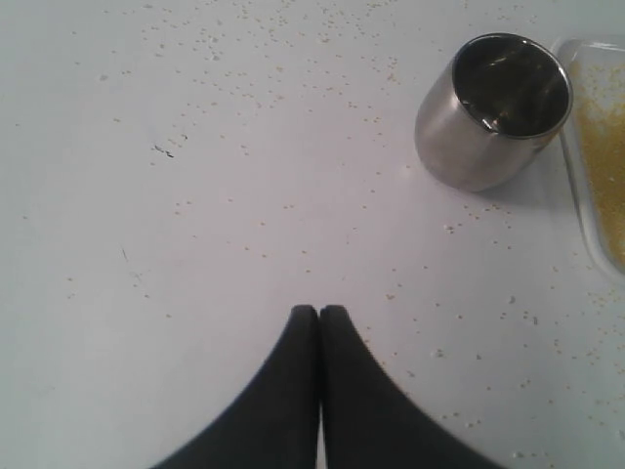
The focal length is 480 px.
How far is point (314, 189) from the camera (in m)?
0.301
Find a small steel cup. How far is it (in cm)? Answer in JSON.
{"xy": [500, 102], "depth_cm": 29.5}
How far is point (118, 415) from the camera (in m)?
0.243
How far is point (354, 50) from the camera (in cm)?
34.6
